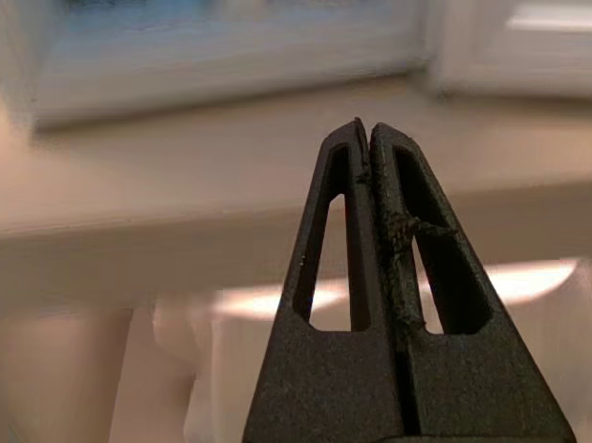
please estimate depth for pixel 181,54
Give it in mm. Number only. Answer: 507
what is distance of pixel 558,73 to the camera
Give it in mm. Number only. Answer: 472
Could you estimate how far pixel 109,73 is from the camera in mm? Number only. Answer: 499
